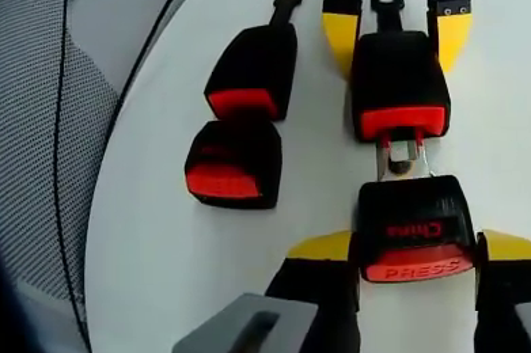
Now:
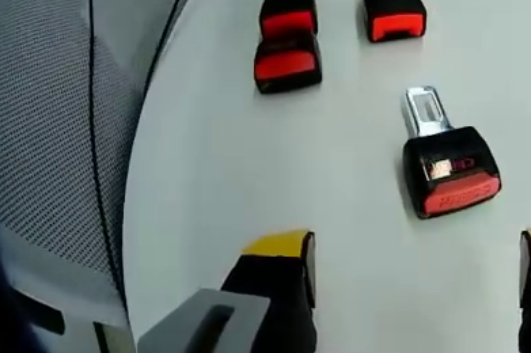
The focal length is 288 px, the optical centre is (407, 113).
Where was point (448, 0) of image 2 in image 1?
[492, 68]
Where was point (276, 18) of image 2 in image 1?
[228, 94]
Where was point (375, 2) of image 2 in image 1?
[369, 81]
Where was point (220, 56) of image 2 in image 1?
[174, 122]
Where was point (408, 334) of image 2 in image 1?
out of view
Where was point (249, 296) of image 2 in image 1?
on the gripper
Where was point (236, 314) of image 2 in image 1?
on the gripper
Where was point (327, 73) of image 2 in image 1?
[287, 191]
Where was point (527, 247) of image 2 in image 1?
on the gripper
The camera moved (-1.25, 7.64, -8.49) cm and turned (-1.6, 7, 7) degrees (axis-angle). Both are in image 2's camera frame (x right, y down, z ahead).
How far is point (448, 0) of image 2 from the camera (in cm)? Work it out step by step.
Match in image 1: (492, 68)
Lens distortion: too large to triangulate
Depth ≈ 28.7 cm
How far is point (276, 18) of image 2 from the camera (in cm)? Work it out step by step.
Match in image 1: (228, 94)
Lens distortion: too large to triangulate
Depth ≈ 21.1 cm
